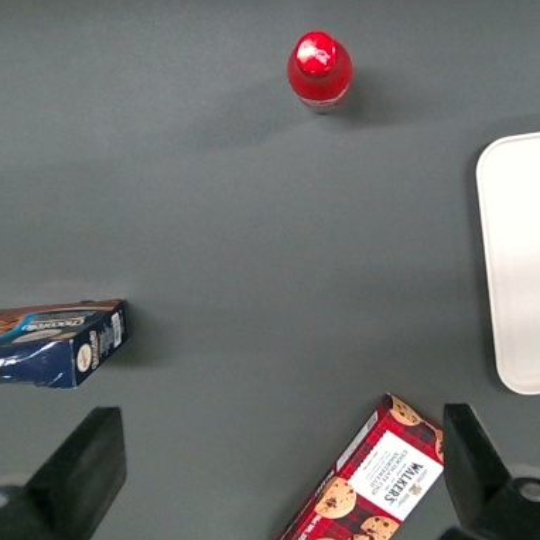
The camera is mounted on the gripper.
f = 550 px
The fingertips will meet the red cookie box at (365, 485) after a gripper-frame move of 5.7 cm right, 24.0 cm down and 31.0 cm forward.
The fingertips will meet the red bottle at (320, 69) after a gripper-frame move of 1.4 cm right, 12.7 cm up and 25.2 cm forward.
